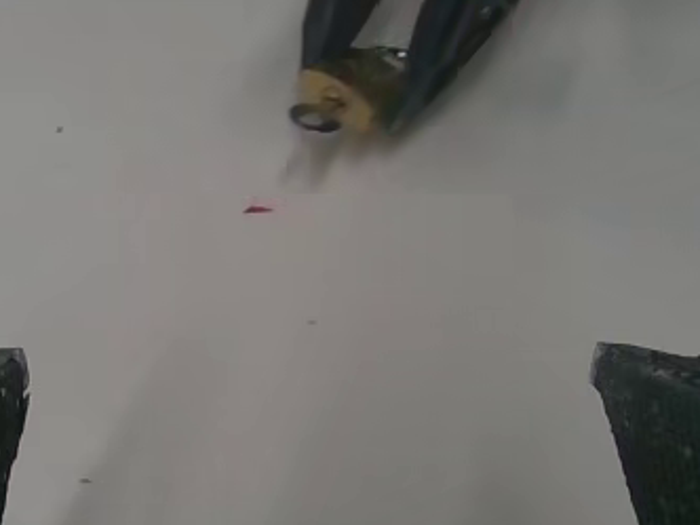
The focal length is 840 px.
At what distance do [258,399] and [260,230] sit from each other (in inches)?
1.91

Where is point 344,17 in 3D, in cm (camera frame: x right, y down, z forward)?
(-0.2, -6.3, 22.1)

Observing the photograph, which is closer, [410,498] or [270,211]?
[410,498]

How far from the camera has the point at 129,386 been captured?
0.172m

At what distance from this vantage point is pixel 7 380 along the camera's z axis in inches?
3.67

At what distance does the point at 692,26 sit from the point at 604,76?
4.0cm

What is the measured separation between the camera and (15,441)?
9.7 centimetres

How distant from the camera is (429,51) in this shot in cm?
21.0

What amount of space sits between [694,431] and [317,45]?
6.15 inches

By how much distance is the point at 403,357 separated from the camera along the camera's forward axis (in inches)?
6.97

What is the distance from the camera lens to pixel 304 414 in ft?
0.551

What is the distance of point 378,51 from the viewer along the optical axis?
222mm

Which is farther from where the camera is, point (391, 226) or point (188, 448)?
point (391, 226)

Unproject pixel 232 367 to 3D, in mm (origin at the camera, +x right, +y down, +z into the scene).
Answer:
(-25, 23, 176)

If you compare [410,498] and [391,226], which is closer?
[410,498]

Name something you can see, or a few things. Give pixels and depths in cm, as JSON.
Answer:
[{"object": "lock", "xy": [340, 95], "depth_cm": 21.3}]

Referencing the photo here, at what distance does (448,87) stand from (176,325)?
0.105m

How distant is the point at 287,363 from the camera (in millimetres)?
176
